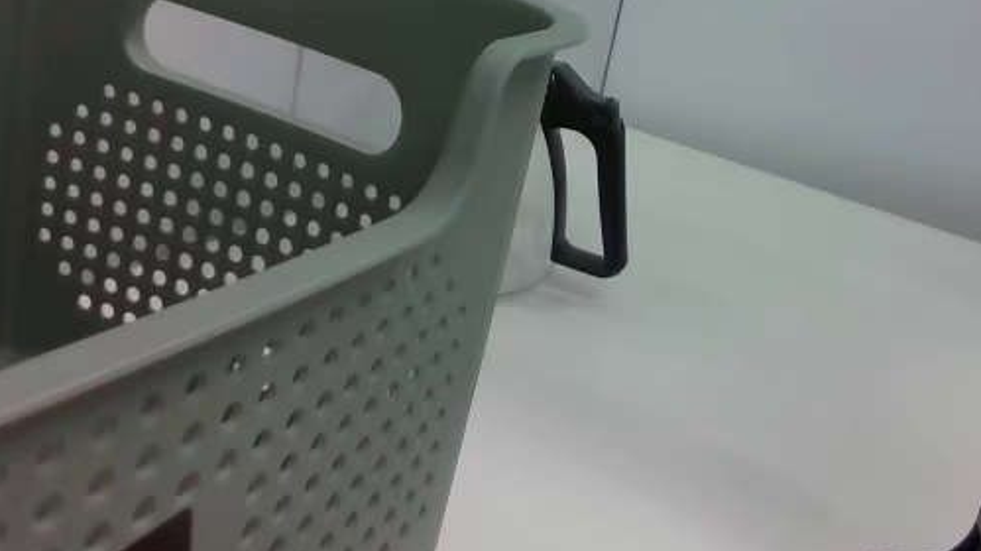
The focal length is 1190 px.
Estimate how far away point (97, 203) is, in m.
0.43
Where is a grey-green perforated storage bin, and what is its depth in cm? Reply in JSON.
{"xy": [236, 453], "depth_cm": 23.0}
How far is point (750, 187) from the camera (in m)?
0.86
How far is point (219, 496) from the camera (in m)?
0.23
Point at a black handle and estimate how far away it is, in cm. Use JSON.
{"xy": [573, 109], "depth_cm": 57.7}
